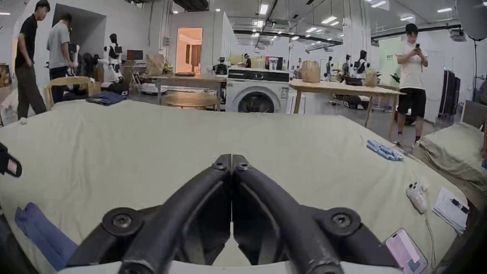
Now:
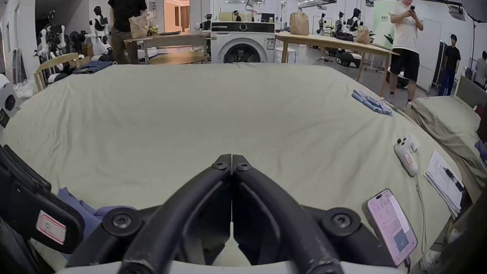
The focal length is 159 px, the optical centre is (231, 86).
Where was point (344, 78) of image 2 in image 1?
[358, 128]
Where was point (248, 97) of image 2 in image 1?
[273, 153]
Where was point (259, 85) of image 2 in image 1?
[281, 140]
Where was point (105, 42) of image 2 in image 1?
[117, 70]
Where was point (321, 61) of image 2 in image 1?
[329, 105]
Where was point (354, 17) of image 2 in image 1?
[361, 59]
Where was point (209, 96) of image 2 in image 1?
[235, 151]
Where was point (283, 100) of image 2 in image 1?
[306, 156]
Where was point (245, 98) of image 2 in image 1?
[270, 155]
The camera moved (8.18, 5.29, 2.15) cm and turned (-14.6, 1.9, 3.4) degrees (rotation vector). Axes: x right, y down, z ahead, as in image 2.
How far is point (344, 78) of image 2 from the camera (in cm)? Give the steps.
In image 1: (358, 128)
Lens distortion: too large to triangulate
Depth ~ 77.7 cm
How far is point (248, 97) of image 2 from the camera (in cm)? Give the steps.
In image 1: (273, 153)
Lens distortion: too large to triangulate
Depth ~ 55.5 cm
